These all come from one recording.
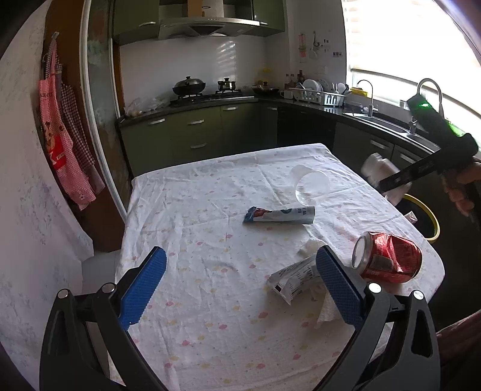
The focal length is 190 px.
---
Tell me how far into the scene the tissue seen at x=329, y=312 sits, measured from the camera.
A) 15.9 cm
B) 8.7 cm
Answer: A)
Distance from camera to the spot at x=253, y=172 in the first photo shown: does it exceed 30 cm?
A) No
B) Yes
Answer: B)
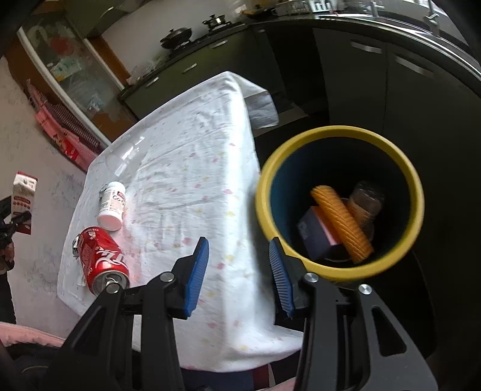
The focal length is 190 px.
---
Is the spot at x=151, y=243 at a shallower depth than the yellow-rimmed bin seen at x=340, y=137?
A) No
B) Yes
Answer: B)
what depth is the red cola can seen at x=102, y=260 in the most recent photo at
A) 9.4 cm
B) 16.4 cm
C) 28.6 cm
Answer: B)
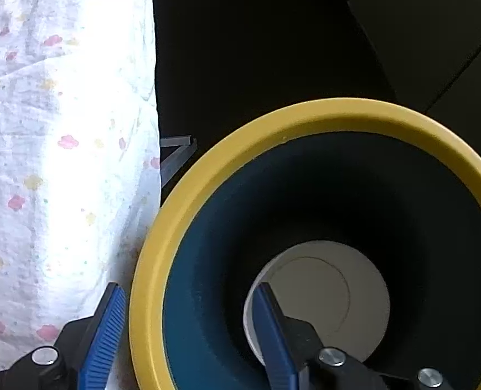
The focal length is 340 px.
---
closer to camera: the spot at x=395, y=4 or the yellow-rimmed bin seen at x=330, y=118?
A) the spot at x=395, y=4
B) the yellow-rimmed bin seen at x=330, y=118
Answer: B)
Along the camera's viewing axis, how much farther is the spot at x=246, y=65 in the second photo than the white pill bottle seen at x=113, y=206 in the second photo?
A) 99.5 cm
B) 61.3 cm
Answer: A)
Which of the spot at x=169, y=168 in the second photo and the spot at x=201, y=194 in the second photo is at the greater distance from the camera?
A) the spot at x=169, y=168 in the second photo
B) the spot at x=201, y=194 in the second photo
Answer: A)
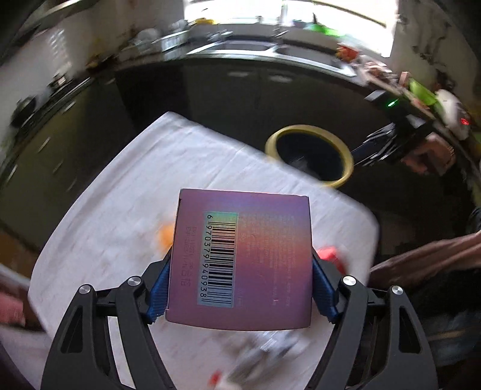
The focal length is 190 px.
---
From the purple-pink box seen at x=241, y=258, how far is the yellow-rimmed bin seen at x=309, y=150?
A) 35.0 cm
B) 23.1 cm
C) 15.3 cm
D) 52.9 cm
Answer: D)
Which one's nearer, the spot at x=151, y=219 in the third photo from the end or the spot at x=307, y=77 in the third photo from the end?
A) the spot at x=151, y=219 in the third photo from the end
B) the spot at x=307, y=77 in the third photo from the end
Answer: A)
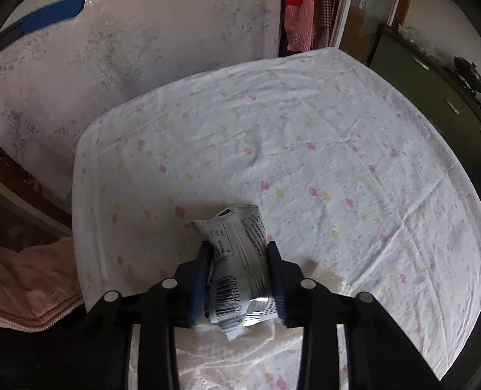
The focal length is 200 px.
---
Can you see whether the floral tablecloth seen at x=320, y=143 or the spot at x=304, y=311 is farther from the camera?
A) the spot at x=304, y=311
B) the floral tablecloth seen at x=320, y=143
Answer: B)
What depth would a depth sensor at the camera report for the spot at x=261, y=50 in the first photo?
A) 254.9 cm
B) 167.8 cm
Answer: B)
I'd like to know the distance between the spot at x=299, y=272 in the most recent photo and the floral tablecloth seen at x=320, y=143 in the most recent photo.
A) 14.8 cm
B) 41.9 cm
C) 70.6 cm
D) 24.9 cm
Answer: A)
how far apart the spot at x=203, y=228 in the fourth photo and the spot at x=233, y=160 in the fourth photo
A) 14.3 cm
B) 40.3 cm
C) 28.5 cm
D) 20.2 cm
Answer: C)
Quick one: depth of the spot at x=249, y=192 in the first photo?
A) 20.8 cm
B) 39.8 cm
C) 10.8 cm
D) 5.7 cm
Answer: B)
